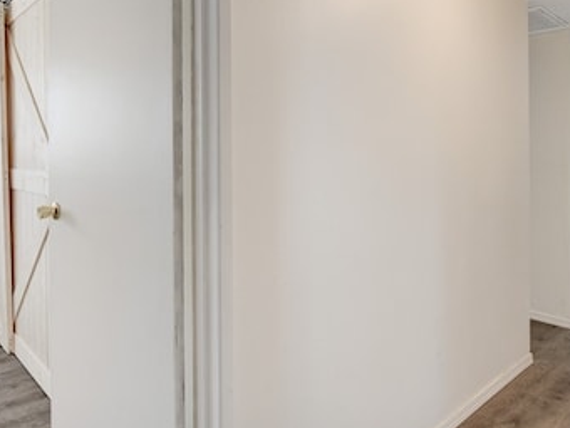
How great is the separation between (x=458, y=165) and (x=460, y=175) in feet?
0.17

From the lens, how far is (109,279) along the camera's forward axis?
1.61 metres

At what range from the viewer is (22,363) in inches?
112

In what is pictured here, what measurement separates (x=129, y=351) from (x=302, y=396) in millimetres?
594

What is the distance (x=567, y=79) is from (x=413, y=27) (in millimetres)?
2314

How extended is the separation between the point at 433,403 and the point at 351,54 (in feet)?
5.31

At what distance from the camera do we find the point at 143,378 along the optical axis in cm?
155

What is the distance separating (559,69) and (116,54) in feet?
11.5

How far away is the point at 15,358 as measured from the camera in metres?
2.93

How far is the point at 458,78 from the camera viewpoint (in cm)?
232

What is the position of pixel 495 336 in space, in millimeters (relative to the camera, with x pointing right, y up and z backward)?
(1134, -645, -2769)

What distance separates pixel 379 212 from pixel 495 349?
4.48ft

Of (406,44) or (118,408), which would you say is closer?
(118,408)

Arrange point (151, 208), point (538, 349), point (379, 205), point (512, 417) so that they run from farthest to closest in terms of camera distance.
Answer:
1. point (538, 349)
2. point (512, 417)
3. point (379, 205)
4. point (151, 208)

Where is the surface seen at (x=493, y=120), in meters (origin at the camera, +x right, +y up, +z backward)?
(1.12, 0.52, -2.61)

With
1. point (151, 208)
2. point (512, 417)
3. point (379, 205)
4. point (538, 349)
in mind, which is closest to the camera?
point (151, 208)

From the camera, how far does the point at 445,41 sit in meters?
2.21

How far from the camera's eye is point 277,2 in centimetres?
142

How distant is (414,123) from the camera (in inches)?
81.0

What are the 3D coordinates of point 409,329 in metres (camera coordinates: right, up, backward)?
(0.52, -0.48, -2.13)

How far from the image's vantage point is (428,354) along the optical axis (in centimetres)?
226

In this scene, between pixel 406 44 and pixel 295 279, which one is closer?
pixel 295 279
